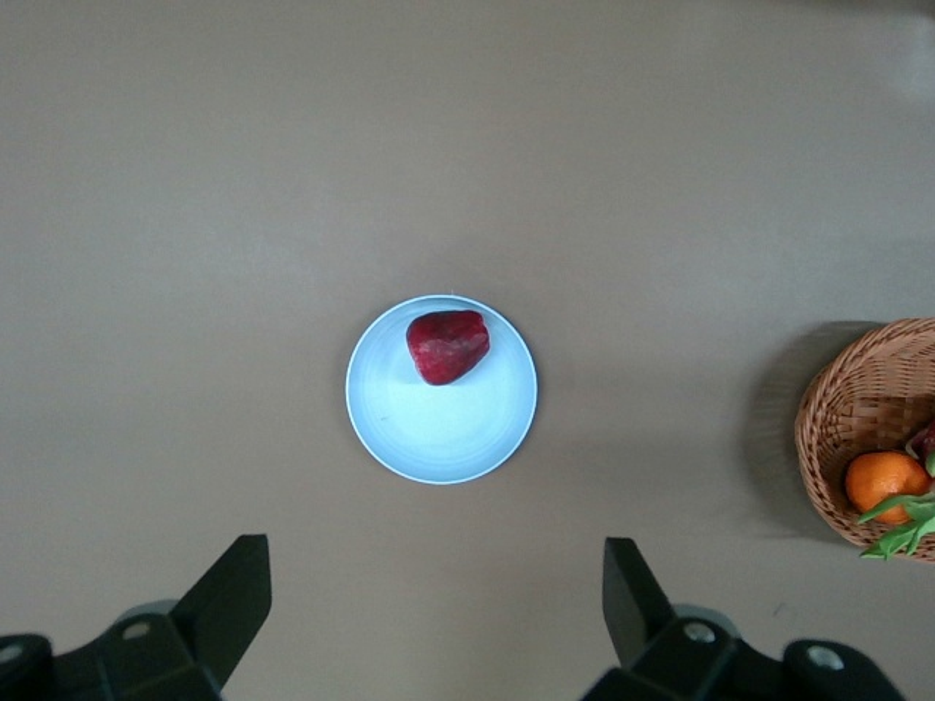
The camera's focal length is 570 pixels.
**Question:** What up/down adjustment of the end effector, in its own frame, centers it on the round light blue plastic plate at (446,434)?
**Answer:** Down by 6.0 centimetres

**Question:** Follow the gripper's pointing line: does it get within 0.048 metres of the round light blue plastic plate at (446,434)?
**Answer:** No

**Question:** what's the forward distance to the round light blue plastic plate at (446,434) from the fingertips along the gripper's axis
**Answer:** 44.0 centimetres

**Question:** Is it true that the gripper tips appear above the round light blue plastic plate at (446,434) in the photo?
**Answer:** No

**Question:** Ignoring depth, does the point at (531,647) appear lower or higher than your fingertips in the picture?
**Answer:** Lower

